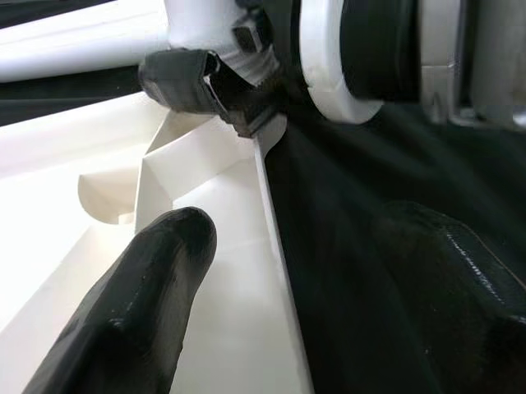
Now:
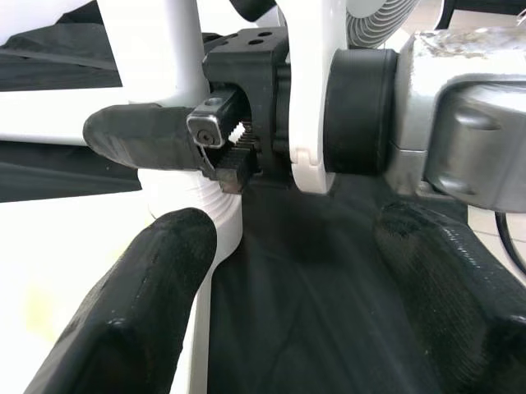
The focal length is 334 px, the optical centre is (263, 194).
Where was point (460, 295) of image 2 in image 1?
on the gripper
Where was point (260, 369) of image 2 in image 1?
[293, 268]
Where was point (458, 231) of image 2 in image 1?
on the gripper
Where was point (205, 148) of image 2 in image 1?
moved
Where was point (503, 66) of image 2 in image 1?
out of view
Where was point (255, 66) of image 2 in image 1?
out of view
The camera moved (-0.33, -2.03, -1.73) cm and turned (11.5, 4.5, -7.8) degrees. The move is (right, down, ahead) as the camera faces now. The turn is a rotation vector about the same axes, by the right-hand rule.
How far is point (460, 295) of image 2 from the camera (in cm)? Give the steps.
Match in image 1: it moves with the camera, so can't triangulate
Depth by eye: about 6.1 cm
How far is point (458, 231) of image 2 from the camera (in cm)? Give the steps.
Match in image 1: it moves with the camera, so can't triangulate
Depth by eye: about 7.0 cm
